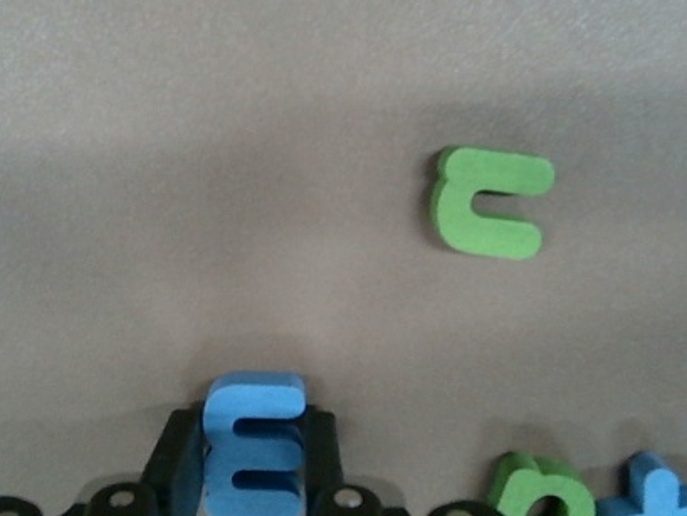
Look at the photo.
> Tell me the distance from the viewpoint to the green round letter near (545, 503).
I'd say 17.3 cm.
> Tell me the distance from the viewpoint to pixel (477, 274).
I'd say 15.7 cm.
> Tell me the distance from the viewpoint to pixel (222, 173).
I'd say 14.5 cm.
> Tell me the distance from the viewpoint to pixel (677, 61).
I'd say 14.8 cm.
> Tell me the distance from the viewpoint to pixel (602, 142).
I'd say 15.1 cm.
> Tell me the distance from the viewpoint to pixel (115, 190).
I'd say 14.4 cm.
